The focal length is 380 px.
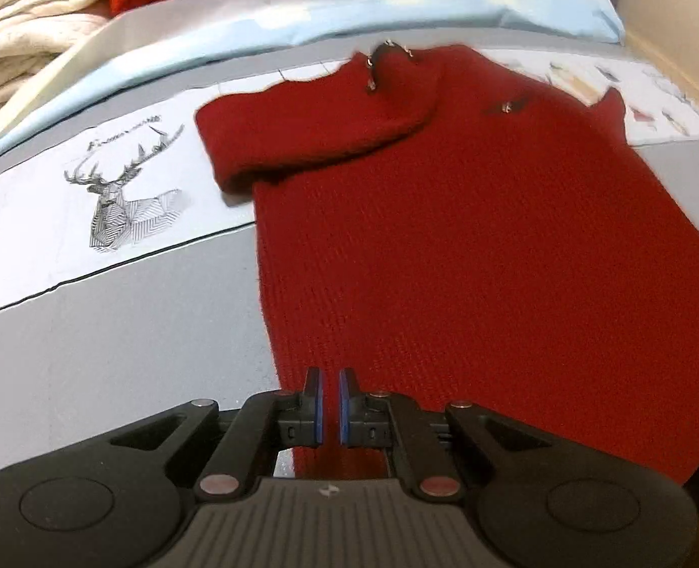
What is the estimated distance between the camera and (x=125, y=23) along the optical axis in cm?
50.8

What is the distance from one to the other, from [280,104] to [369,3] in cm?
51.1

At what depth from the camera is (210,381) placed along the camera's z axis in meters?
0.267

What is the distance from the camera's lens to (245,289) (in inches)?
12.27

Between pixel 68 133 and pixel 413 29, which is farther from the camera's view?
pixel 413 29

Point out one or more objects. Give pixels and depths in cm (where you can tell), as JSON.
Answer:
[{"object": "bed", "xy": [116, 377], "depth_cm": 26.4}, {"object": "sweater", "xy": [469, 250]}]

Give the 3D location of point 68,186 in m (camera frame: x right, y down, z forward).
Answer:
(-0.384, -0.136, 0.395)

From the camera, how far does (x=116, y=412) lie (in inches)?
9.77

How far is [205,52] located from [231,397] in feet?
2.022

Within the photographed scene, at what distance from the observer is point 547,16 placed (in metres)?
0.705

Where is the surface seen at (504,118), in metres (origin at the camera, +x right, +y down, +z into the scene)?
(0.183, -0.193, 0.382)

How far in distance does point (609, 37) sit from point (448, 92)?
2.871 feet

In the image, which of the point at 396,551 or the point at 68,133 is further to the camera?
the point at 68,133

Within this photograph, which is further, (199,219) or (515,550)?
(199,219)

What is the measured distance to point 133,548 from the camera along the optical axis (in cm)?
3.8

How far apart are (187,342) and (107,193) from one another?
0.250 meters

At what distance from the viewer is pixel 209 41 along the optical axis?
579 millimetres

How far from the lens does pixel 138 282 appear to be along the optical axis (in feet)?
1.030
